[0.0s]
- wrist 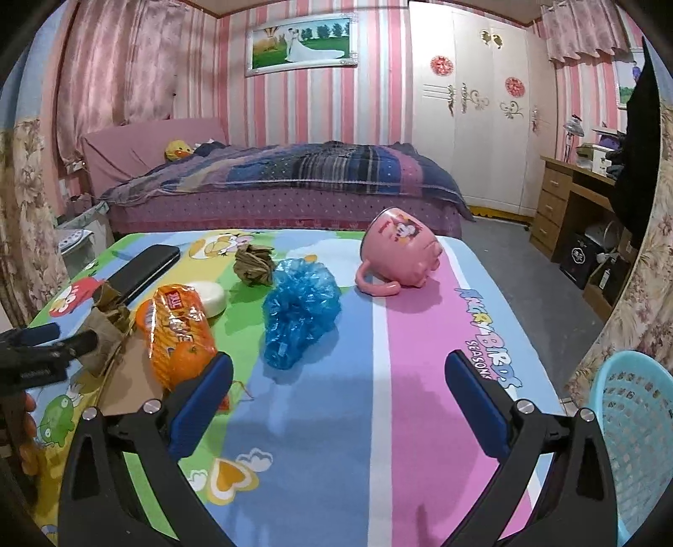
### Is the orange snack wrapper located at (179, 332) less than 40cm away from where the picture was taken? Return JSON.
{"result": true}

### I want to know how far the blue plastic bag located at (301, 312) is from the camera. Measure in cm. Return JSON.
{"result_cm": 20.7}

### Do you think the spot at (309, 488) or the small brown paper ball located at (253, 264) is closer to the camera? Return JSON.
{"result": "spot at (309, 488)"}

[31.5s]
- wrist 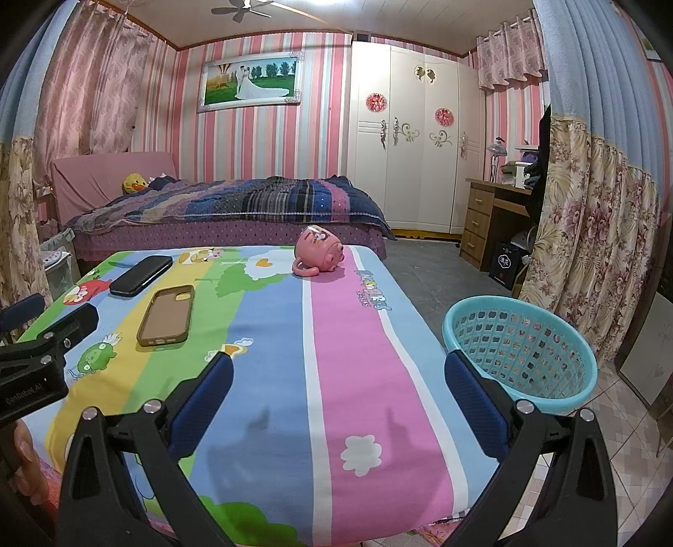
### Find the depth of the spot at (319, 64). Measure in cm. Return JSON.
{"result_cm": 238.6}

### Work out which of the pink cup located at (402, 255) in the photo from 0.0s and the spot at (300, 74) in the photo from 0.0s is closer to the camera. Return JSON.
{"result": "pink cup located at (402, 255) in the photo from 0.0s"}

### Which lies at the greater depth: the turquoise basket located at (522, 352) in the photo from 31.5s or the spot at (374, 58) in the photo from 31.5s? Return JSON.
{"result": "spot at (374, 58) in the photo from 31.5s"}

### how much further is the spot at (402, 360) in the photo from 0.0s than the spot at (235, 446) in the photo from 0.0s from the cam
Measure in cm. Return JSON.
{"result_cm": 6.6}

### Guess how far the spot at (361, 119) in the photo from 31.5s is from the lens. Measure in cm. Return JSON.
{"result_cm": 221.8}

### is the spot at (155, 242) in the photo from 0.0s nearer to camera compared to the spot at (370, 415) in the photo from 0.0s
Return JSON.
{"result": false}

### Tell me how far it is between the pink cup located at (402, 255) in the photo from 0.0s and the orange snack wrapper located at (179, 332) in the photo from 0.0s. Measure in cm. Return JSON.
{"result_cm": 22.9}

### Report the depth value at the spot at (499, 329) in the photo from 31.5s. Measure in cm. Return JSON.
{"result_cm": 39.1}

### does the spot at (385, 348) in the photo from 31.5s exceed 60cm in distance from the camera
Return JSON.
{"result": false}

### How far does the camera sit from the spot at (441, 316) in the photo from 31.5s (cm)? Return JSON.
{"result_cm": 130.3}

